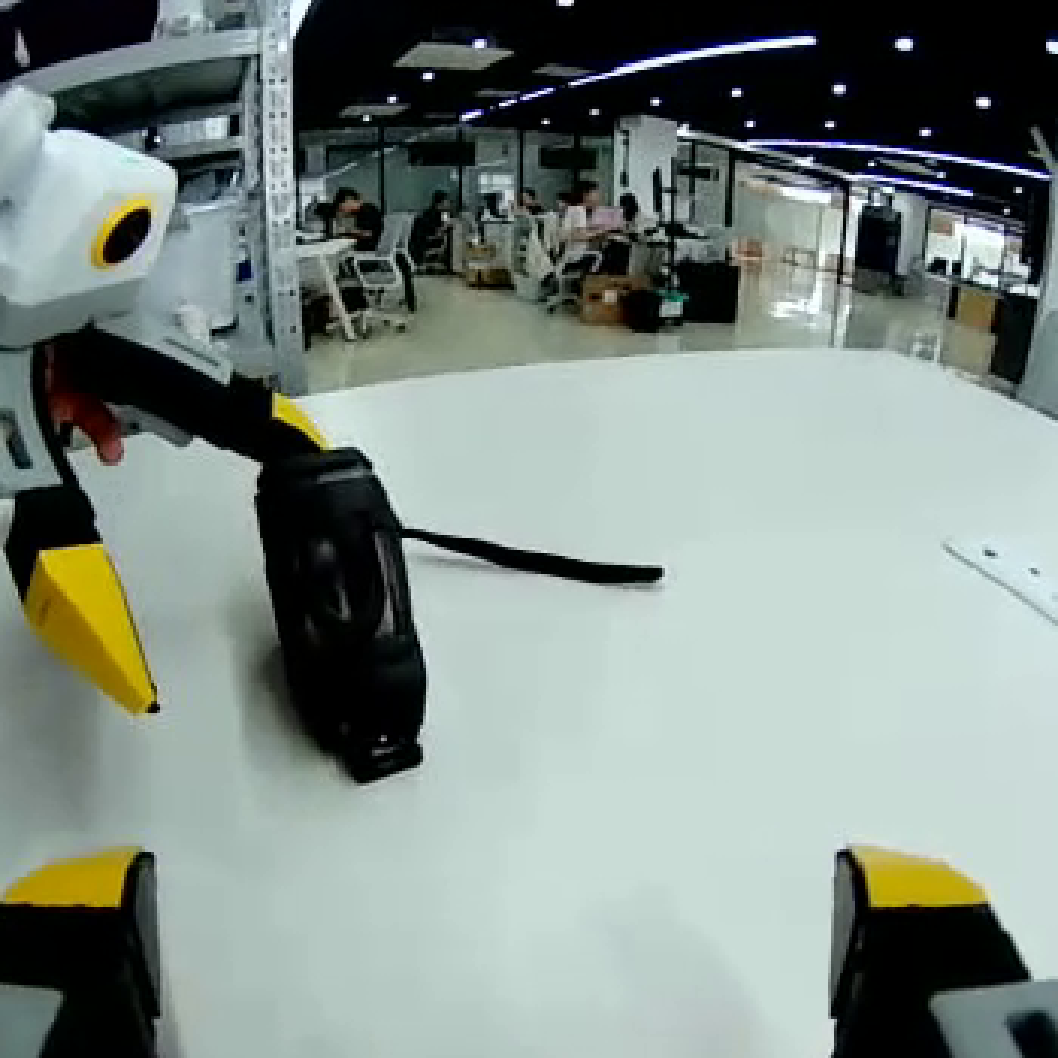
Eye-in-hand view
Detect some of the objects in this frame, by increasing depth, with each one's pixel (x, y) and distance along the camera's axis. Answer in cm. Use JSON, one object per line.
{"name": "gray mesh chair", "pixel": [379, 273], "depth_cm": 416.9}
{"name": "cardboard box", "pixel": [600, 303], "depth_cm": 448.7}

